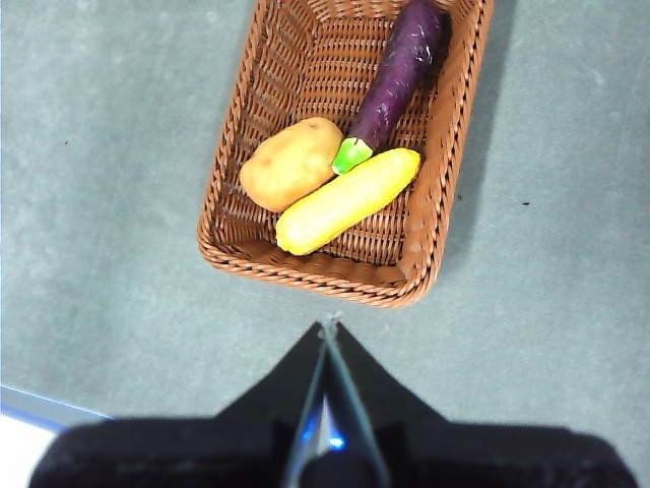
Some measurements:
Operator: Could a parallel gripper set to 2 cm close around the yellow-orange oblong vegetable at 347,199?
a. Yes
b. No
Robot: b
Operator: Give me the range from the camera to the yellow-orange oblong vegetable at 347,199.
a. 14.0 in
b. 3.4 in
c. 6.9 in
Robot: a
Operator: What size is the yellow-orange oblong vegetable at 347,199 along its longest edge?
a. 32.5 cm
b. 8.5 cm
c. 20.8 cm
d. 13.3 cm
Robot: d
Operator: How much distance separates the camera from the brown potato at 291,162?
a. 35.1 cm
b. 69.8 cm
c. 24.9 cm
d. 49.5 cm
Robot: a
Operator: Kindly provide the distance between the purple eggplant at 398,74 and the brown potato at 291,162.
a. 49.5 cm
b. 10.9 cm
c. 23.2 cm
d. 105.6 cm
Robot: b
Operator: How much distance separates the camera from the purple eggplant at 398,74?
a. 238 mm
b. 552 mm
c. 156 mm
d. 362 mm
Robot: d
